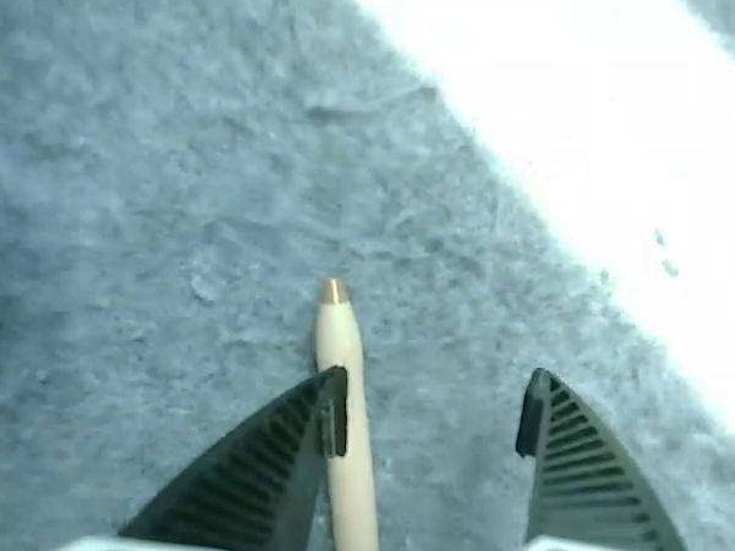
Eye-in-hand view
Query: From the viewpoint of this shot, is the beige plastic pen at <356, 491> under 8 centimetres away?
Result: no
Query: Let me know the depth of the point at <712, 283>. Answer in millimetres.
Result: 137
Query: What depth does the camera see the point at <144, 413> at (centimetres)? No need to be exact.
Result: 14
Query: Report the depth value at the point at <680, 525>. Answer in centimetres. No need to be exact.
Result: 14
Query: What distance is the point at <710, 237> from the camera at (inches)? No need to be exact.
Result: 5
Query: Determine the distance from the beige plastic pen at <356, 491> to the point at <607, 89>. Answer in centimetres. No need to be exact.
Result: 11
